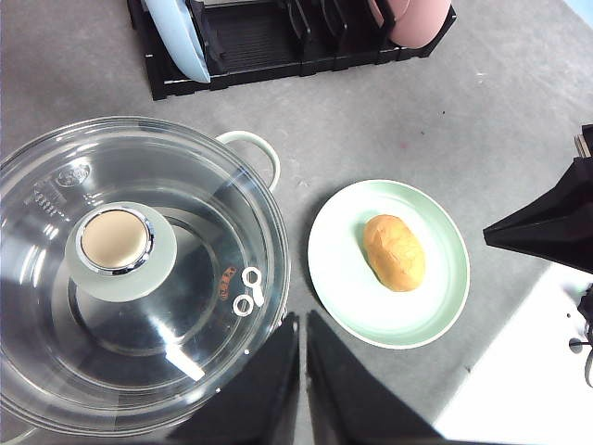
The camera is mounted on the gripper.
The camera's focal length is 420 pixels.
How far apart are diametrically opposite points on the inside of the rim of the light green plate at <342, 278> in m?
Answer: 0.196 m.
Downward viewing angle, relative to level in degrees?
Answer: 68°.
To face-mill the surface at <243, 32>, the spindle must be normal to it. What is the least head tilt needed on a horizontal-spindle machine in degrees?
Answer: 89°.
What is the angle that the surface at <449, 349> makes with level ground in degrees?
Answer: 0°.
